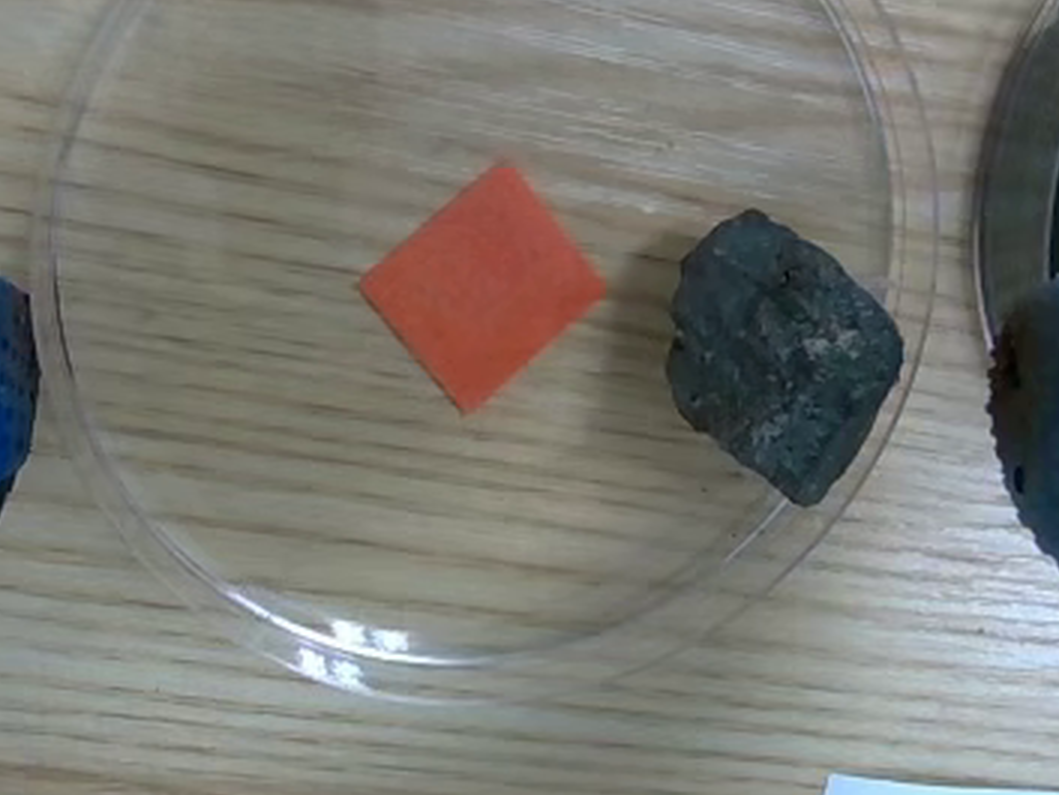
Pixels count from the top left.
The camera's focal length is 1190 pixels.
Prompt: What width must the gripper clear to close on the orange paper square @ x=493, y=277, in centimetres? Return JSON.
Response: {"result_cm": 2}

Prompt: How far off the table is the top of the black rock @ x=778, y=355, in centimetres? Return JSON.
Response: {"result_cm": 2}

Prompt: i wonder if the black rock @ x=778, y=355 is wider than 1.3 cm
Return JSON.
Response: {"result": true}

